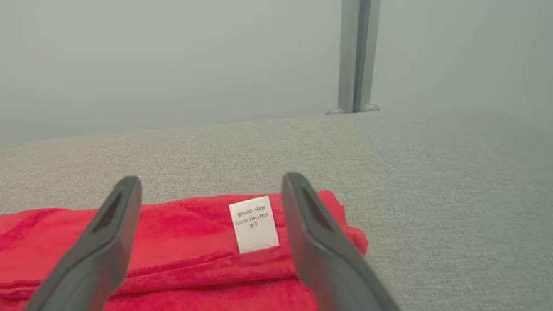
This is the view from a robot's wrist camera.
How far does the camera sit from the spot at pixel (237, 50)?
67.7 centimeters
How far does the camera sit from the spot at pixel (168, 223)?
24.7 centimeters
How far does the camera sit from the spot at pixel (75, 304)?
6.0 centimeters
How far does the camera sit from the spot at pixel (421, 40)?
69.6 centimeters
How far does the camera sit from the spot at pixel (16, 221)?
24.3 centimeters
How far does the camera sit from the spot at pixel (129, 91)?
70.1 centimeters
